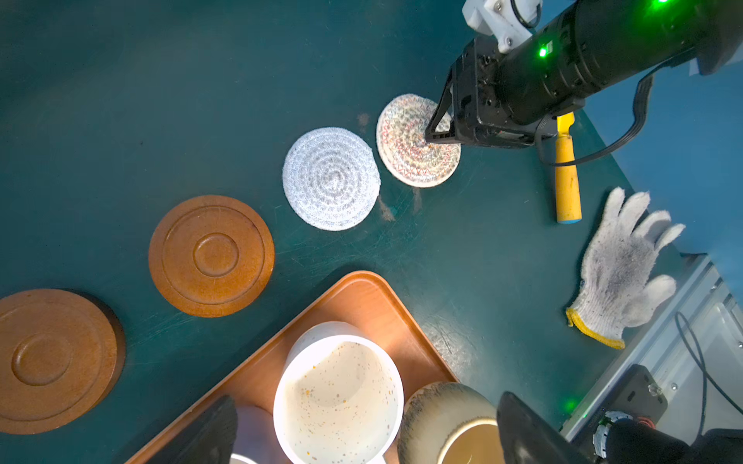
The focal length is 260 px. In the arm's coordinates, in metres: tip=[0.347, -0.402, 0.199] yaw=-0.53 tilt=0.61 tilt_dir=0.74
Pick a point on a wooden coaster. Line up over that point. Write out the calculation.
Wooden coaster: at (213, 242)
Where the gripper would land: (326, 327)
Gap right in the image ≈ -0.110 m
Gap up in the image ≈ 0.078 m
Image right, in the arm's axes = (cos(yaw), sin(yaw)) = (cos(-0.53), sin(-0.53)) = (0.863, -0.506)
Image up, in the arm's axes = (-sin(yaw), cos(yaw)) = (0.506, 0.863)
Move = gap right * image right + gap up * image up = -0.110 * (0.863, -0.506) + 0.078 * (0.506, 0.863) = (-0.055, 0.123) m
New position = tip + move = (0.347, -0.402) + (-0.055, 0.123) = (0.292, -0.279) m
Length of the move = sqrt((-0.055)^2 + 0.123^2) = 0.135 m
Lined up already (within 0.02 m)? 0.135 >= 0.02, so no
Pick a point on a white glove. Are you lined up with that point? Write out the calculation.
White glove: at (617, 300)
Where the gripper would land: (326, 327)
Gap right in the image ≈ 0.383 m
Gap up in the image ≈ 0.023 m
Image right, in the arm's axes = (cos(yaw), sin(yaw)) = (cos(-0.53), sin(-0.53)) = (0.863, -0.506)
Image up, in the arm's axes = (-sin(yaw), cos(yaw)) = (0.506, 0.863)
Move = gap right * image right + gap up * image up = 0.383 * (0.863, -0.506) + 0.023 * (0.506, 0.863) = (0.342, -0.174) m
New position = tip + move = (0.347, -0.402) + (0.342, -0.174) = (0.689, -0.576) m
Length of the move = sqrt(0.342^2 + (-0.174)^2) = 0.384 m
Lined up (within 0.02 m)? 0.384 >= 0.02, so no
